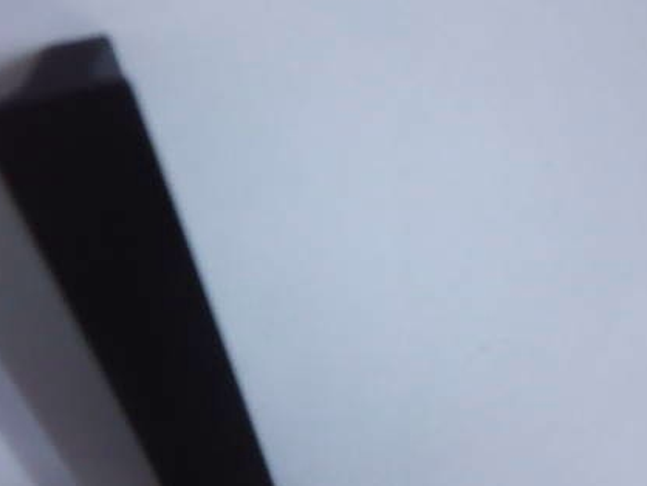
Query: the depth at the blurred black handle @ (133, 356)? Reply in plain English.
Result: Maybe 83 millimetres.
Query: Let me know the depth of point (271, 42). Reply in plain English.
Result: That's 85 millimetres.
Query: Please tell me the depth of point (206, 106) as seen from the camera. Reply in plain English.
Result: Point (206, 106) sits about 85 millimetres away.
